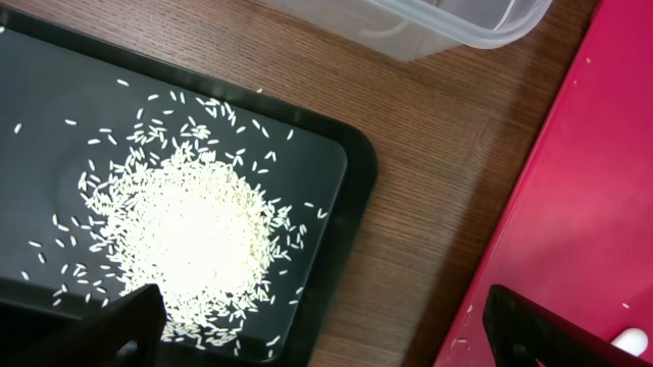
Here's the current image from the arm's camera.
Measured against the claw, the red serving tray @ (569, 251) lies right.
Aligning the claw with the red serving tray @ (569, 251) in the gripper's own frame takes 180 mm to the right and 78 mm down.
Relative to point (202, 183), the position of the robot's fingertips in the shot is lower.
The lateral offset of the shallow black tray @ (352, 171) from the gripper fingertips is 17 mm to the right.
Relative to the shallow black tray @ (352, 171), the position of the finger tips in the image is lower.
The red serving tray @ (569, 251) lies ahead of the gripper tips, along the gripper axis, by 125 mm.
